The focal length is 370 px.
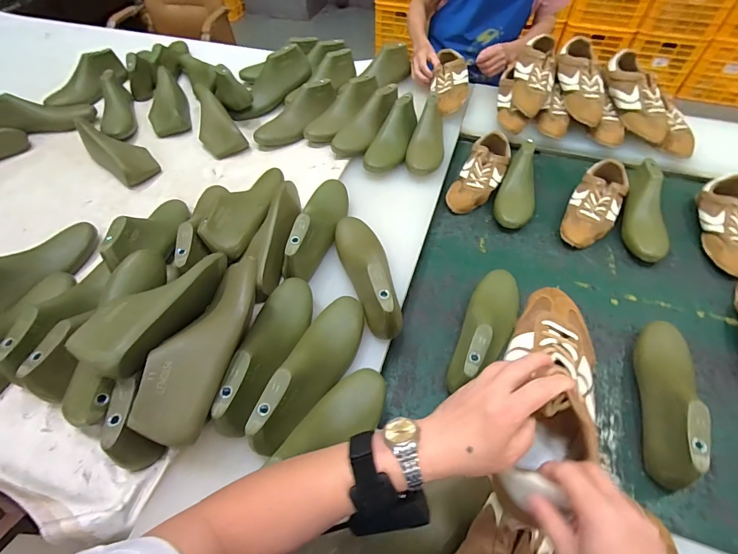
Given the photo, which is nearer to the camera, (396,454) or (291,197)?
(396,454)

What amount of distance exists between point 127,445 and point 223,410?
127mm

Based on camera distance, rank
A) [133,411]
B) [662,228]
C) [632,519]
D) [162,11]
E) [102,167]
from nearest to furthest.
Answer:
[632,519] → [133,411] → [662,228] → [102,167] → [162,11]

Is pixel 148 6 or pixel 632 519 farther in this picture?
pixel 148 6

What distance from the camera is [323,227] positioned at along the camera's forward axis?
74.8 centimetres

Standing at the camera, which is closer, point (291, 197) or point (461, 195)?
point (291, 197)

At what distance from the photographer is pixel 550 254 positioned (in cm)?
82.2

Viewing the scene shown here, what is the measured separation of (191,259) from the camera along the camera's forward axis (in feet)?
2.201

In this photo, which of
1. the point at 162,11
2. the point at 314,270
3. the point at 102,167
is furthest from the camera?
the point at 162,11

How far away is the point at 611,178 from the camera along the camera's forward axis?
0.889 m

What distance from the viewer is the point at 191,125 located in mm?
1052

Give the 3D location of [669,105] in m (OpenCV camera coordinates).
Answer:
(0.770, -0.439, 0.954)

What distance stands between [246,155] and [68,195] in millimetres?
404

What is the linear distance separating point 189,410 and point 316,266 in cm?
34.0

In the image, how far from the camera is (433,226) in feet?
2.874

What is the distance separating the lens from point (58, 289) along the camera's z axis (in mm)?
698

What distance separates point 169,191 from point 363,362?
65.0 cm

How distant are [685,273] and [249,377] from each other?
0.888 metres

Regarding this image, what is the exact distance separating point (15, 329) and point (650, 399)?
0.996 metres

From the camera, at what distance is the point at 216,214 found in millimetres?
701

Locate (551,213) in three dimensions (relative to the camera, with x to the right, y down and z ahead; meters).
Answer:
(0.432, -0.150, 0.882)

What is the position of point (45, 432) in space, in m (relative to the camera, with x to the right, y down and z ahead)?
(-0.481, 0.231, 0.552)

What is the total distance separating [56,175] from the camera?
2.842ft
